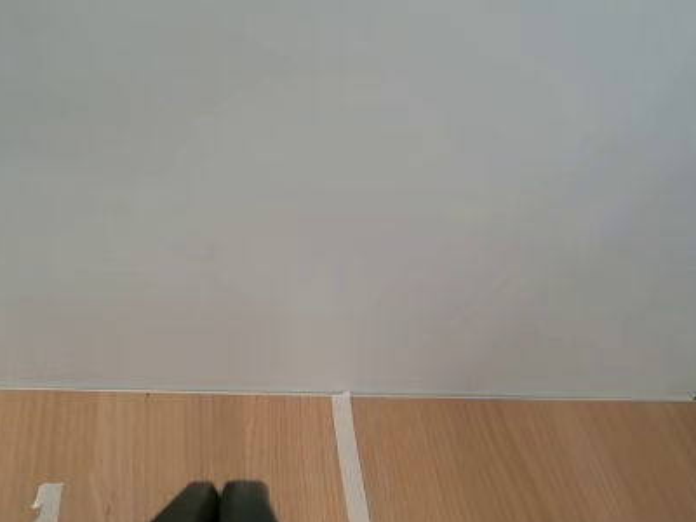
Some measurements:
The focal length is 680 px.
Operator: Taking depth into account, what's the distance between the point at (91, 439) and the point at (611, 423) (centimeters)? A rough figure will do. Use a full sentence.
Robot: distance from the point at (91, 439) to the point at (611, 423) is roughly 33 centimeters
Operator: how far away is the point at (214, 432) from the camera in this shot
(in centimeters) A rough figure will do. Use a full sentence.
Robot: The distance between the lens and the point at (214, 432) is 38 centimeters.
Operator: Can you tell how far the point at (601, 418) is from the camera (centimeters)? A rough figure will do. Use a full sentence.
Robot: Along the camera's viewing axis, the point at (601, 418) is 45 centimeters out.
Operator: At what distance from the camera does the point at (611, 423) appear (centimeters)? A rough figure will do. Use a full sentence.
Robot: The distance between the lens and the point at (611, 423) is 45 centimeters.
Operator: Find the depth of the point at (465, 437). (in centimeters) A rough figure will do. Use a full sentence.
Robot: In camera coordinates, the point at (465, 437) has a depth of 42 centimeters.
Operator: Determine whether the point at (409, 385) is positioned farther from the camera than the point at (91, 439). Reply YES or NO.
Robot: YES
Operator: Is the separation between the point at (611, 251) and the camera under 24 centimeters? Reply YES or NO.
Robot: NO
